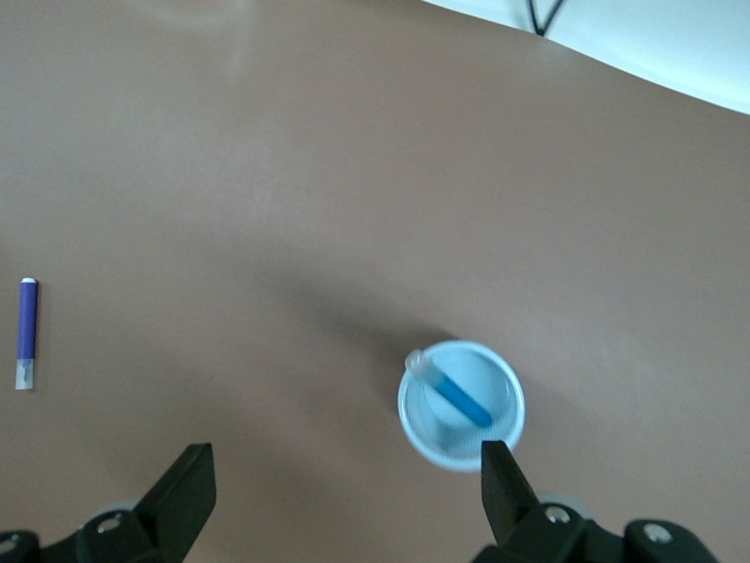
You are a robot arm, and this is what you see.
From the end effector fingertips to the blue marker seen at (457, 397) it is 0.214 m.
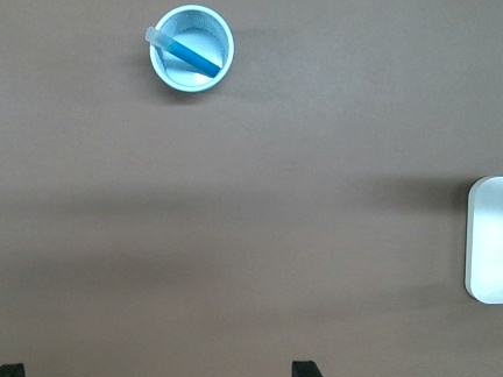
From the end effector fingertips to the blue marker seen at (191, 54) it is 0.425 m.
